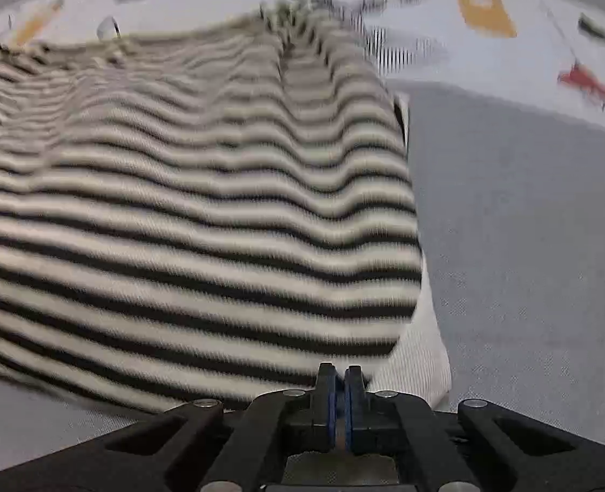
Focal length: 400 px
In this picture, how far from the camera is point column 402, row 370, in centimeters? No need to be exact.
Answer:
14 centimeters
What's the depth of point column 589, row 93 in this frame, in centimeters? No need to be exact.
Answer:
30 centimeters
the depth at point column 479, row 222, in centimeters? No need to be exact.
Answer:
23 centimeters
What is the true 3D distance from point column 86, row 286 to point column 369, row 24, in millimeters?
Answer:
332 millimeters
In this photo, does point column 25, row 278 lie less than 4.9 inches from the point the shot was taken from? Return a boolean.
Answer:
False
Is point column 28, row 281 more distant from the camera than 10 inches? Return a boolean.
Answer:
False
